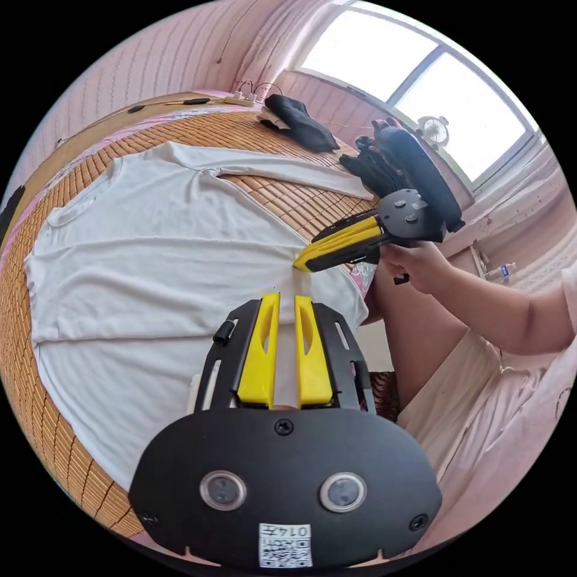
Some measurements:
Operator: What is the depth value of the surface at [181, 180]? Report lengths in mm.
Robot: 250 millimetres
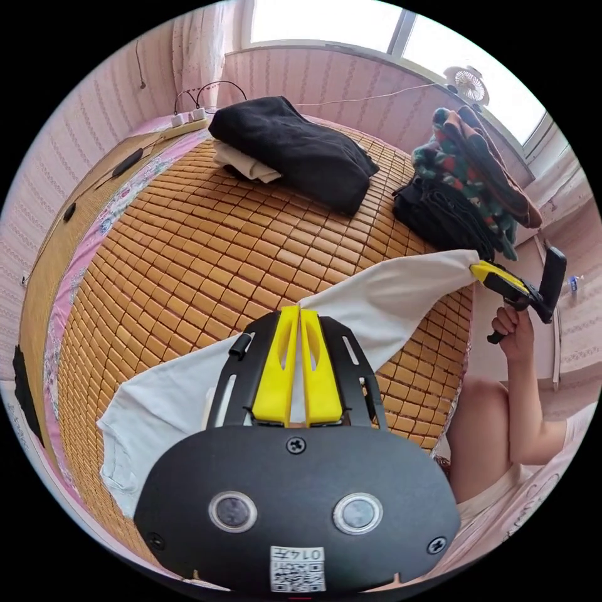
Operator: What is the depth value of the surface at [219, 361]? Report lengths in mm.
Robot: 216 millimetres
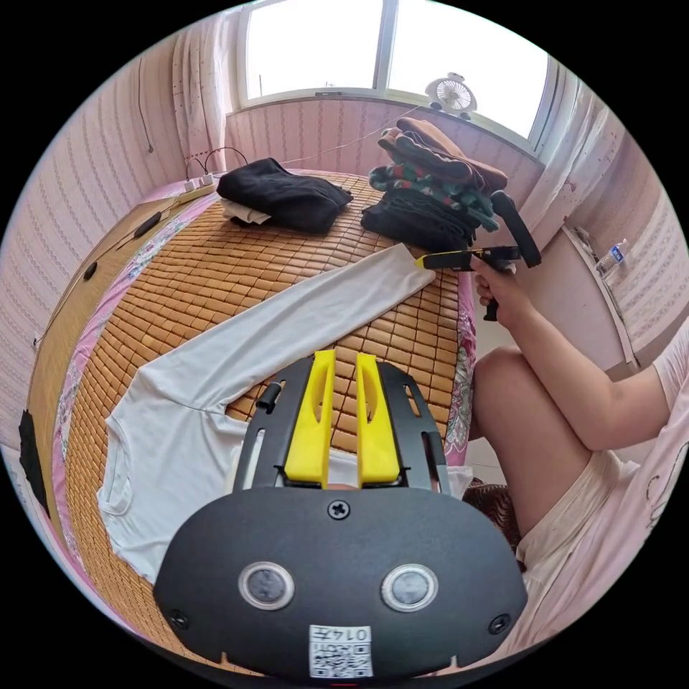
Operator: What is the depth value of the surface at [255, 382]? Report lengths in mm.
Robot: 283 millimetres
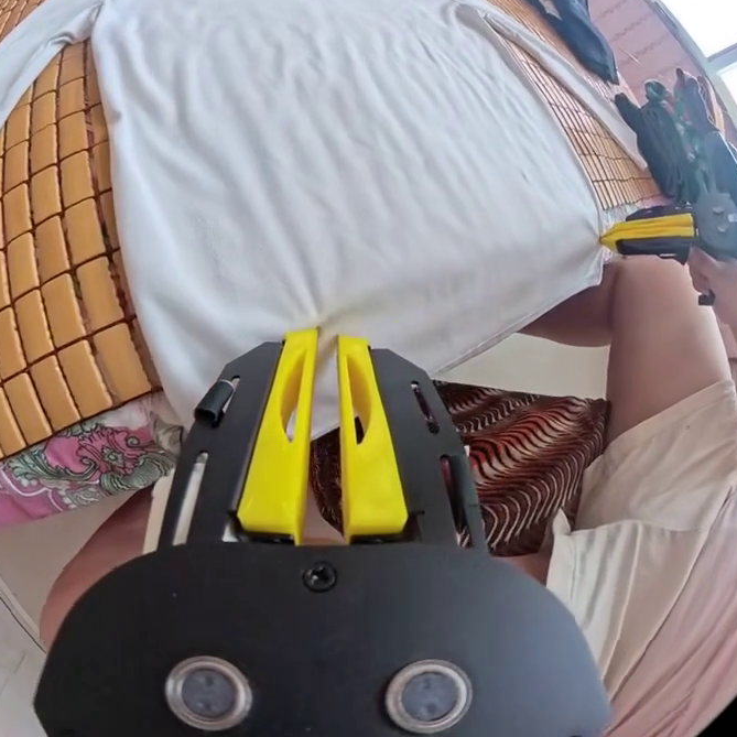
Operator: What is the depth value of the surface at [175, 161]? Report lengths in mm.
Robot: 139 millimetres
